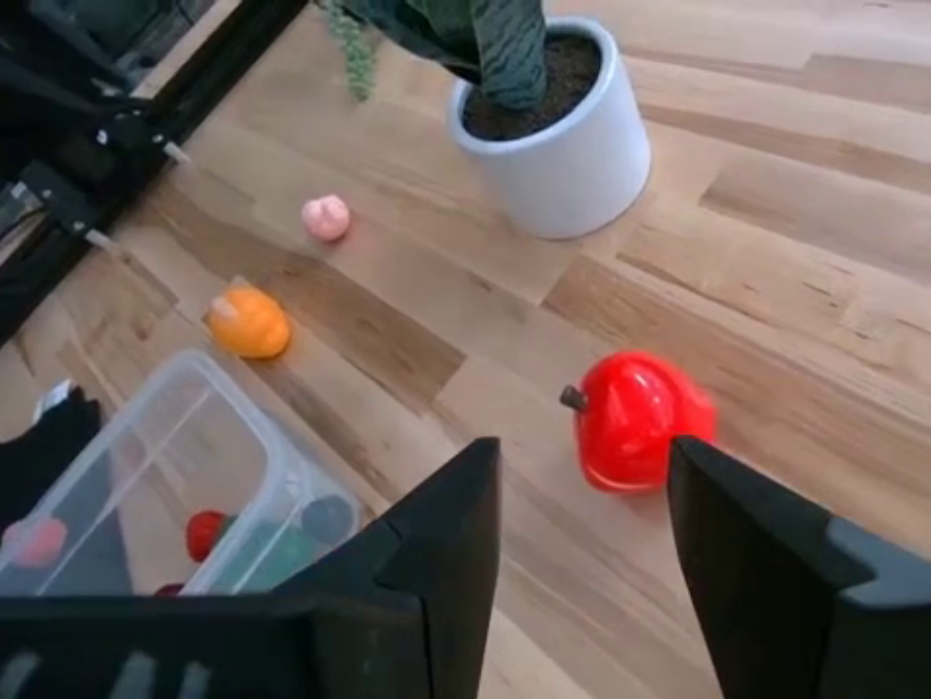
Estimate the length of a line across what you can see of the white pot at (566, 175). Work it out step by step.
Real size ≈ 8.7 cm
Opposite edges: (488, 182), (630, 85)
Size in the image = √((630 - 488)² + (182 - 85)²) = 172 px
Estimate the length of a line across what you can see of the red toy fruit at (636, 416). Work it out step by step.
Real size ≈ 5.7 cm
Opposite edges: (580, 467), (684, 374)
Size in the image = √((684 - 580)² + (467 - 374)²) = 140 px
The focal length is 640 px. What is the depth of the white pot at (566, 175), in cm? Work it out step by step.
Depth = focal length · real size / size in the image = 640 · 8.7 / 172 = 32.4 cm
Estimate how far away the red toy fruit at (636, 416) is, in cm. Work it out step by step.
Depth = focal length · real size / size in the image = 640 · 5.7 / 140 = 26.1 cm
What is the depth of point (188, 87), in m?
0.643
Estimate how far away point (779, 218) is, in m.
0.318
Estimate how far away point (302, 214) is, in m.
0.445
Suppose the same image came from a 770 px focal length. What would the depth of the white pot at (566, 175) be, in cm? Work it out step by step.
Depth = focal length · real size / size in the image = 770 · 8.7 / 172 = 38.9 cm
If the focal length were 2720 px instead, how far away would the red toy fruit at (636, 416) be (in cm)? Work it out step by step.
Depth = focal length · real size / size in the image = 2720 · 5.7 / 140 = 110.7 cm
